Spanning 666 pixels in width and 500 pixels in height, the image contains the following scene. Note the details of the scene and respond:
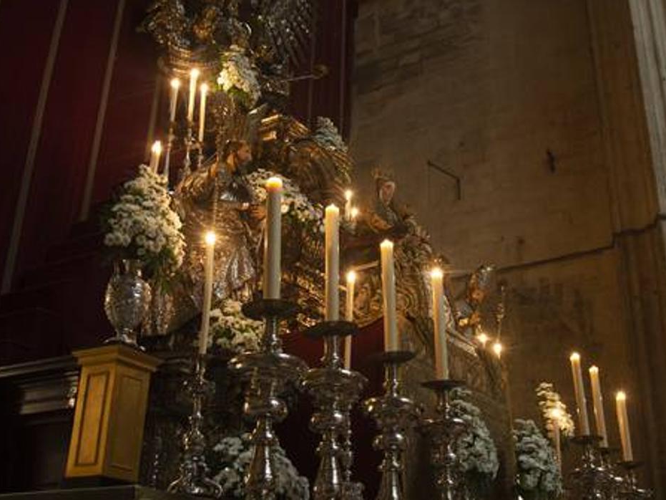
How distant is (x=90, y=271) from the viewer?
4122 millimetres

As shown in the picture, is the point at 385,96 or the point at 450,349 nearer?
the point at 450,349

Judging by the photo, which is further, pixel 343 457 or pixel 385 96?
pixel 385 96

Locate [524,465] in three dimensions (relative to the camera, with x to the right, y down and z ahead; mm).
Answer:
(1086, 1222, 5076)

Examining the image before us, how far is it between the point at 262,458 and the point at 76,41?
4324mm

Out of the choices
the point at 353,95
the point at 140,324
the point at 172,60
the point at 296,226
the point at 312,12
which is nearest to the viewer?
the point at 140,324

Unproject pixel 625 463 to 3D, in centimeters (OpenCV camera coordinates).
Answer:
(127, 93, 387)

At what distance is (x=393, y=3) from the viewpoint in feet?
34.2

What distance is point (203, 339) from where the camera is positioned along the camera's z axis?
9.02ft

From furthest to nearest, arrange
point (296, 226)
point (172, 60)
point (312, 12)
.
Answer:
point (312, 12), point (172, 60), point (296, 226)

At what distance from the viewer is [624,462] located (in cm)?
389

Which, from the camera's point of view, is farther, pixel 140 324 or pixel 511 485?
pixel 511 485

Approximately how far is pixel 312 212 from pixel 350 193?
46 cm

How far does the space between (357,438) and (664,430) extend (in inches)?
120

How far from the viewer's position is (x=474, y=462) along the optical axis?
14.6 ft

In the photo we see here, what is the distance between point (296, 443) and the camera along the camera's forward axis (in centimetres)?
415

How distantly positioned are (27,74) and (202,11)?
3.92 ft

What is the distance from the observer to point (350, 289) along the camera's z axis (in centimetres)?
325

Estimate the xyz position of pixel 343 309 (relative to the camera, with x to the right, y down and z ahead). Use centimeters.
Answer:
(5, 29, 434)

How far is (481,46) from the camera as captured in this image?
951 cm

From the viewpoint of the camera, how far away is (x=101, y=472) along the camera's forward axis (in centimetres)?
265

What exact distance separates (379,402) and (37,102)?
3598 mm

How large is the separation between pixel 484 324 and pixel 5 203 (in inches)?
177
